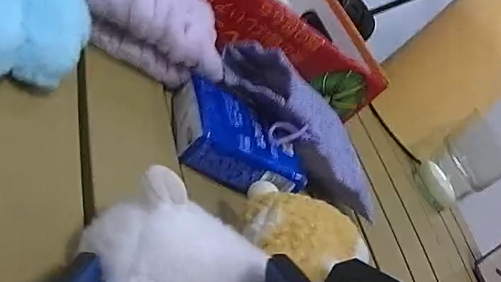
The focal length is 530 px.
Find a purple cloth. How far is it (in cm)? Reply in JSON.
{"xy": [261, 75], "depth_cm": 29.7}
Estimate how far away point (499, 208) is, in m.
1.904
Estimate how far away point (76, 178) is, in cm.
20.4
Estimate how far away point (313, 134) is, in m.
0.287
